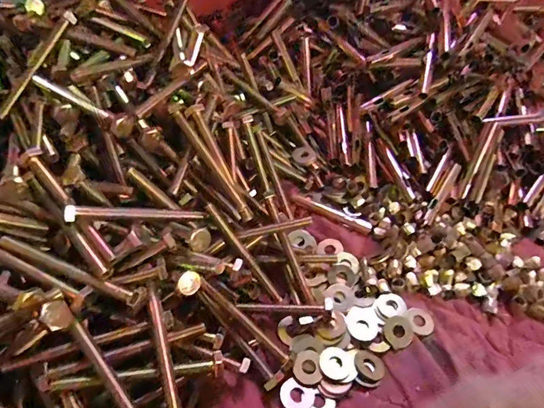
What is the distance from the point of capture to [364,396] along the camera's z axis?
286 millimetres

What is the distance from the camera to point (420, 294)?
0.347 m

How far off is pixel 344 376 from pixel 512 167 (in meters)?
0.280

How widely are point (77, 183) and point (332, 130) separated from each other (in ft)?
0.875

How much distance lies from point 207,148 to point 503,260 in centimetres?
28.2

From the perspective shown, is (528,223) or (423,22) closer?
(528,223)

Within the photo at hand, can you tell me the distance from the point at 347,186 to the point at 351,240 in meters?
0.063

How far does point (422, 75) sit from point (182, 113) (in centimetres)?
26.2

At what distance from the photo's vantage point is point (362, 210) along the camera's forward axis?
39.8cm

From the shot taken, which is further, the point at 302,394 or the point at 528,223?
the point at 528,223

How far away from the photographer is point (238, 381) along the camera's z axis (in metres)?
0.288

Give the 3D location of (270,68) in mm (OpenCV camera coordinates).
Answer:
(-1, -149, 438)

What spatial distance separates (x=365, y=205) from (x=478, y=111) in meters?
0.157

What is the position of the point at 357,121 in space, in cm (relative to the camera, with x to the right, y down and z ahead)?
(9.5, -9.1, 43.9)

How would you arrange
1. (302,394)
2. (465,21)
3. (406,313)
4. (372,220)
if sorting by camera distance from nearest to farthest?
(302,394), (406,313), (372,220), (465,21)

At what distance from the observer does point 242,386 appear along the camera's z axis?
0.939 feet

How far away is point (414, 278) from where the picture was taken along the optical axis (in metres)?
0.346

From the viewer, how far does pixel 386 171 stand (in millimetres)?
414

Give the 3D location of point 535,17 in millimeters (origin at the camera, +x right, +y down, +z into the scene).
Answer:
(390, -277, 588)

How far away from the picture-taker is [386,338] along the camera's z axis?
0.315m

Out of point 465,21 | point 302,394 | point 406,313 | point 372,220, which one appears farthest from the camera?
point 465,21

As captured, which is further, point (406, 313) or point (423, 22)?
point (423, 22)

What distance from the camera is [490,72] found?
1.476ft
